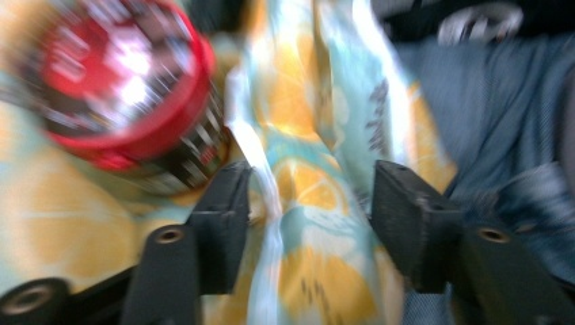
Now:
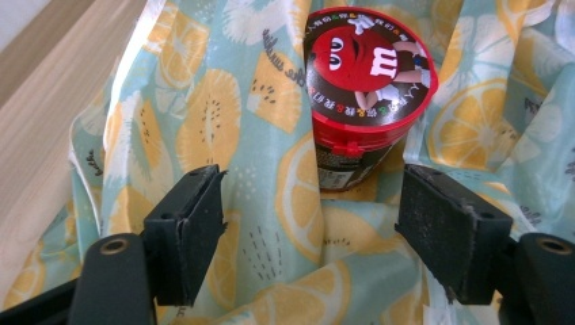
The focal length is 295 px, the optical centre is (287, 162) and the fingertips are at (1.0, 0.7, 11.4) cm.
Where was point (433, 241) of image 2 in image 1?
[144, 256]
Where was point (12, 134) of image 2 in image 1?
out of view
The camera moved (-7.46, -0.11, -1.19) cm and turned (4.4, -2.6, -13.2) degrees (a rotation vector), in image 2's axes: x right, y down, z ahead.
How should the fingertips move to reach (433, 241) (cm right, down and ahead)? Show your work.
Same point in image 1: (144, 256)
Lens distortion: small
Without the rotation = (144, 256) rotated by (-4.4, 2.6, 13.2) degrees = (137, 245)
Disparity in x = 137 - 433 = -296 px
Pixels from centre = 137 - 287 = -150 px
Depth = (focal length * move right - pixels from centre * move ahead) / disparity = (295 * (-7.46) - (-150) * (-1.19)) / (-296) = (-2200.7 - 178.5) / (-296) = -2379.2 / (-296) = 8.0 cm
Right of the camera = (x - centre x) * depth / focal length = (433 - 287) * 8.0 / 295 = 4.0 cm
Down from the camera = (y - centre y) * depth / focal length = (241 - 162) * 8.0 / 295 = 2.1 cm
Offset = (right, down, depth) - fingertips = (4.0, 2.1, 8.0) - (1.0, 0.7, 11.4) = (3.0, 1.4, -3.4) cm
Is that point where the fingertips would close? maybe
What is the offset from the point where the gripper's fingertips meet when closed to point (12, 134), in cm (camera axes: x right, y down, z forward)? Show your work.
Same point in image 1: out of view, so can't triangulate
Estimated depth: about 17.4 cm
Right of the camera: about -16.4 cm
Down from the camera: about -1.7 cm
Offset = (right, down, depth) - fingertips = (-16.4, -1.7, 17.4) - (1.0, 0.7, 11.4) = (-17.4, -2.4, 6.0) cm
Is that point where the fingertips would close? no
